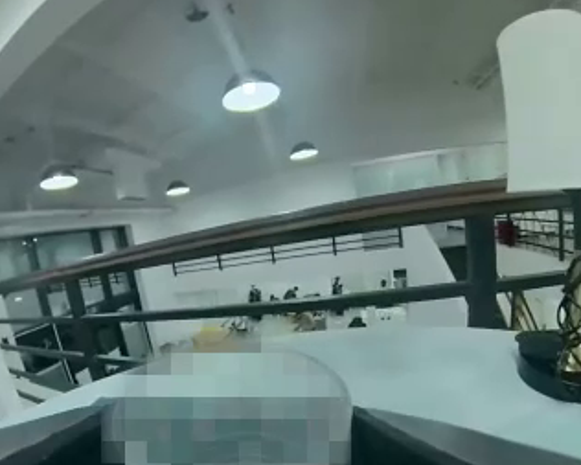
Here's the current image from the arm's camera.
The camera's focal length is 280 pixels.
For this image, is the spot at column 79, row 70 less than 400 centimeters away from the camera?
Yes.
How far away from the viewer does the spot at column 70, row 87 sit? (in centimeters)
254.4 centimeters.
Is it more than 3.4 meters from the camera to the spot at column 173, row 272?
Yes.
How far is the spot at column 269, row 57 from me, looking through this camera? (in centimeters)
349.8 centimeters.
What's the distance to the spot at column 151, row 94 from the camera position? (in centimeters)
341.6 centimeters.
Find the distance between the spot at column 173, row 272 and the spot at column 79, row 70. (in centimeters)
515.5 centimeters.
